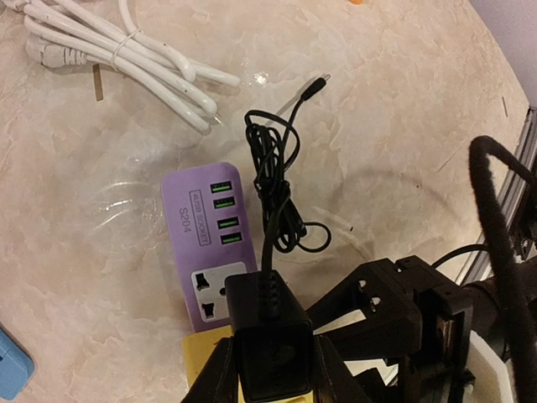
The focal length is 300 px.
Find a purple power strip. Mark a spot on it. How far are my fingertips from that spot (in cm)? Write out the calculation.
Where the fingertips would meet: pixel (273, 348), depth ~ 9.4 cm
Purple power strip: pixel (202, 196), depth ~ 17.1 cm
Ahead = object depth - fingertip depth = 17.1 - 9.4 = 7.7 cm
Right of the fingertips ~ -4.0 cm
Down from the fingertips ~ -5.4 cm
Straight-line distance = sqrt(ahead**2 + right**2 + down**2) = sqrt(7.7**2 + (-4.0)**2 + (-5.4)**2) = 10.2 cm
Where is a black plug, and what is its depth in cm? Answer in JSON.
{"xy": [273, 331], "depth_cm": 8.2}
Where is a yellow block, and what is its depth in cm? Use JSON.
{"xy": [198, 344], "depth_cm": 15.5}
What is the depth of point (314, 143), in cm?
22.7
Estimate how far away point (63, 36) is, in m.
0.138
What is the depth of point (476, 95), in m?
0.298
